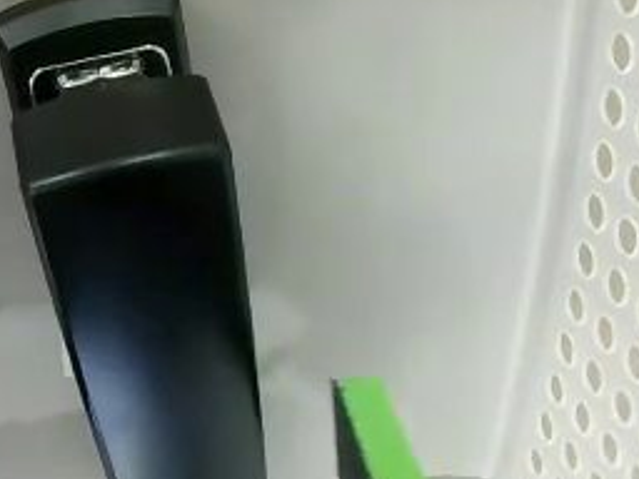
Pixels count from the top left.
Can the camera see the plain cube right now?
no
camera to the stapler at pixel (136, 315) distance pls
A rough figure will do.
About 123 millimeters.
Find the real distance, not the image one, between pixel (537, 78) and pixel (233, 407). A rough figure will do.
Approximately 96 millimeters.
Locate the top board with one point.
I'd need a view that shows the top board, and this one doesn't.
